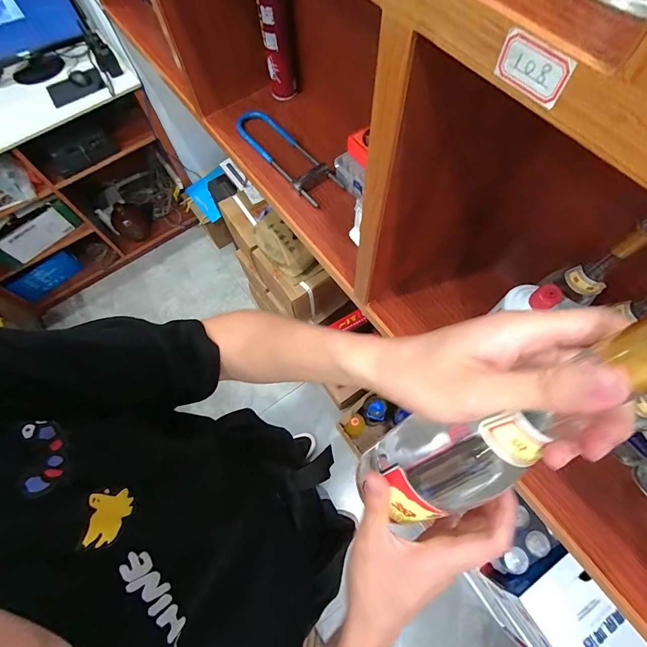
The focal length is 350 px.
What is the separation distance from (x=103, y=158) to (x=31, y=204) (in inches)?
14.11

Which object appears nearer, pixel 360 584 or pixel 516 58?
pixel 516 58

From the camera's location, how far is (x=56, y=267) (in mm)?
1762

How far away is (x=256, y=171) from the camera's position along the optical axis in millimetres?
804

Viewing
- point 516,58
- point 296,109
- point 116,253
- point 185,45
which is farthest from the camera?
point 116,253

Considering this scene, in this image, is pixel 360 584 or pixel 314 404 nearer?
pixel 360 584

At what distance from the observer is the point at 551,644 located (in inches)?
29.94

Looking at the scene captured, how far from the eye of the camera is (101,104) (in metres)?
1.365

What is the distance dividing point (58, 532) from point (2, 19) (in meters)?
1.826

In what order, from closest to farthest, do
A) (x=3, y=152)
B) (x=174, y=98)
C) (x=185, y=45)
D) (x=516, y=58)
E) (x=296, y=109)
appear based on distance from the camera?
(x=516, y=58), (x=296, y=109), (x=185, y=45), (x=3, y=152), (x=174, y=98)

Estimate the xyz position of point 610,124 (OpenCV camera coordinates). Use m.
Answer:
(0.146, -0.102, 0.177)

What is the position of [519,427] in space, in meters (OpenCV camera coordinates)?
(0.106, 0.056, 0.187)

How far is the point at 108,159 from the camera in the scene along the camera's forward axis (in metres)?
1.471

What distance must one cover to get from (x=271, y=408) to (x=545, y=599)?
1.129 m

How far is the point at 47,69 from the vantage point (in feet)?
4.507

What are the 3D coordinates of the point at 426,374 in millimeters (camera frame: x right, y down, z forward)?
(58, 28, 194)

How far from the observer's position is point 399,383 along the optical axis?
20.6 cm

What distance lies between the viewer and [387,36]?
0.263 metres

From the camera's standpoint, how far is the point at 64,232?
63.80 inches

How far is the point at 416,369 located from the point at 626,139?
0.516 feet

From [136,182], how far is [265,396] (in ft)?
5.106

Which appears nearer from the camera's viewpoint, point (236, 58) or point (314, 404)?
point (236, 58)

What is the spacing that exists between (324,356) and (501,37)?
0.224 meters
